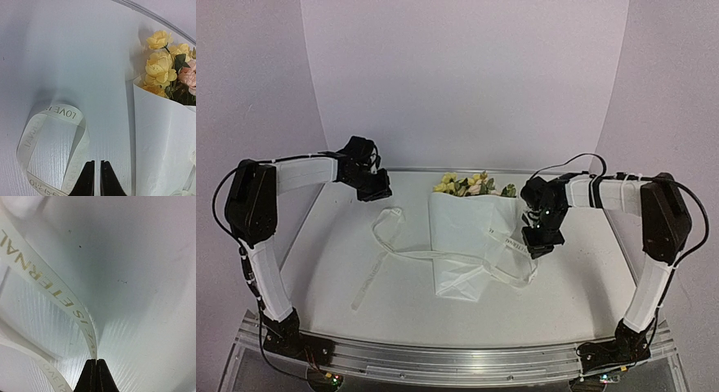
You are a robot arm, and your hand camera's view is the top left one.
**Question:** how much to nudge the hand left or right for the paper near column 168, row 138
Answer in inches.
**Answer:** 4.4 inches right, roughly.

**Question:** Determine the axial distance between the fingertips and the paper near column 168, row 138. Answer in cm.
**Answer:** About 8.8 centimetres along the axis.

